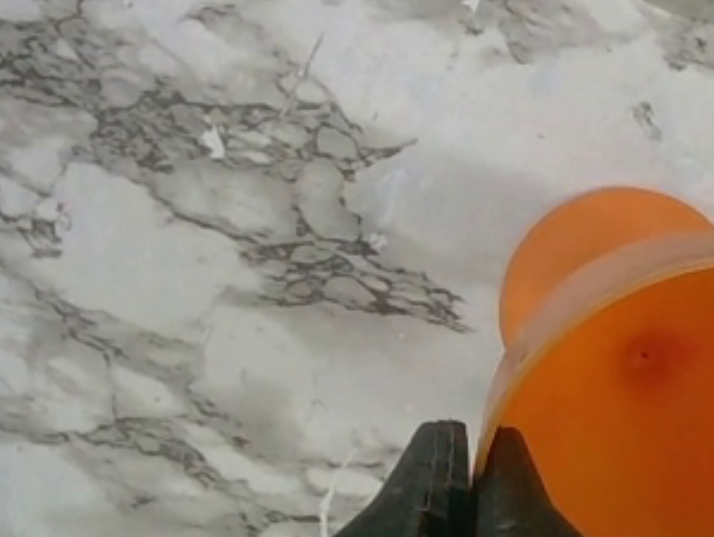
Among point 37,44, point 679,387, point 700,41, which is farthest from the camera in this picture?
point 37,44

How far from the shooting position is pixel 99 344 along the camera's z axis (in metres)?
0.30

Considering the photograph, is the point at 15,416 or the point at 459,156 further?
the point at 15,416

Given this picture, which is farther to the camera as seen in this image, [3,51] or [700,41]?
[3,51]

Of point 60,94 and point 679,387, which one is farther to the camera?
point 60,94

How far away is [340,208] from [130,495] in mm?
111

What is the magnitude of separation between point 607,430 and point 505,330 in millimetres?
93

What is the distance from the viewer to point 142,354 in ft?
0.97

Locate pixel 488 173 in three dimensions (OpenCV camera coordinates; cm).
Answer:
(4.0, -2.8, 28.0)

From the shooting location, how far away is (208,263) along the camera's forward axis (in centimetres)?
29.2

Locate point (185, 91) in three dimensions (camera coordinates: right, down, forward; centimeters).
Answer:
(-4.9, -5.1, 28.8)

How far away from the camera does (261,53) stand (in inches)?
11.18

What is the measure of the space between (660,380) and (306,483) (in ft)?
0.45

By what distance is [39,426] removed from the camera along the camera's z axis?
0.994 ft

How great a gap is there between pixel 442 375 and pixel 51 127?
0.14m

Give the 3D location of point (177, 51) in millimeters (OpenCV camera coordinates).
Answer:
(-50, -62, 287)

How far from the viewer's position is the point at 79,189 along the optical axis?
0.29 meters

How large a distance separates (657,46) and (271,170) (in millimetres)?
120

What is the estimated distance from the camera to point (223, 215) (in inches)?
11.42

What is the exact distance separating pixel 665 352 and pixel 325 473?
5.23 inches

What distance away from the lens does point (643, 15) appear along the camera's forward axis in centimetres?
27.0

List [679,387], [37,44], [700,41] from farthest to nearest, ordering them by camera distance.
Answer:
[37,44] → [700,41] → [679,387]

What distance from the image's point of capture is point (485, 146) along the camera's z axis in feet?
0.92
